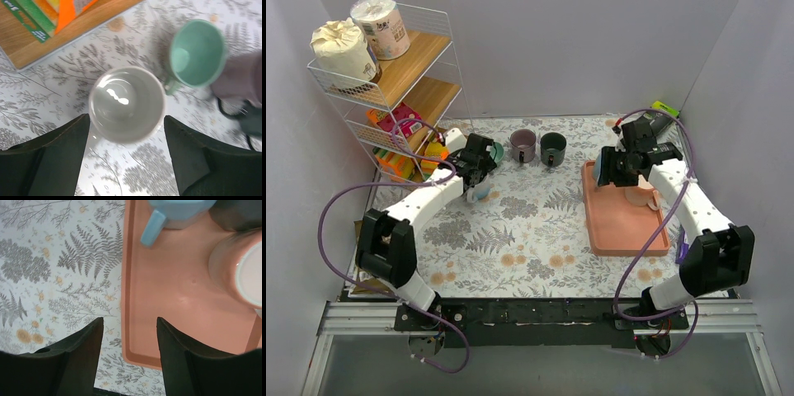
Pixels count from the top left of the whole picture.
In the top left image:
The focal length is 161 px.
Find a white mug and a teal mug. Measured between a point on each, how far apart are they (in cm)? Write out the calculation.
White mug: pixel (127, 104), depth ≈ 26.1 cm
Teal mug: pixel (198, 53), depth ≈ 26.3 cm
Gap in the image plane ≈ 14.4 cm
Depth gap = 26.3 − 26.1 = 0.2 cm
Straight-line distance = √(gap in the image plane² + depth gap²) = √(14.4² + 0.2²) = 14.4 cm
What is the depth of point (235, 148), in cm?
7.5
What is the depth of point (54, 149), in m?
0.082
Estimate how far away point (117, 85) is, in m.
0.253
